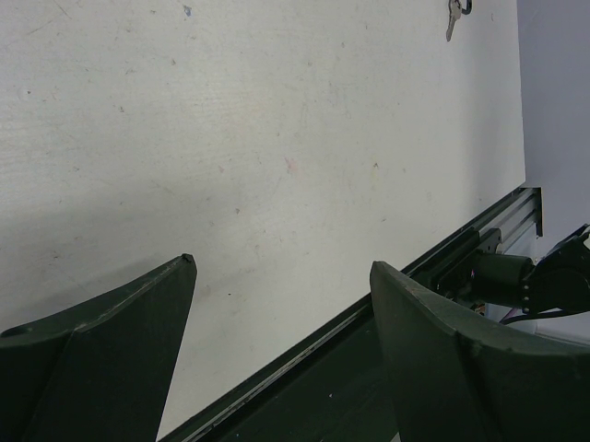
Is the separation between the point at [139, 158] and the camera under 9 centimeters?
No
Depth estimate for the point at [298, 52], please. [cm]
Roughly 25.0 centimeters.
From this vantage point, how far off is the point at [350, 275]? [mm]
Somewhere near 301 millimeters.
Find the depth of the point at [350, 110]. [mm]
I'd estimate 291 millimeters.
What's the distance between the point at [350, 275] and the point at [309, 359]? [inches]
About 2.9 inches.
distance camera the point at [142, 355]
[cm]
Looks like 10.1 centimeters.
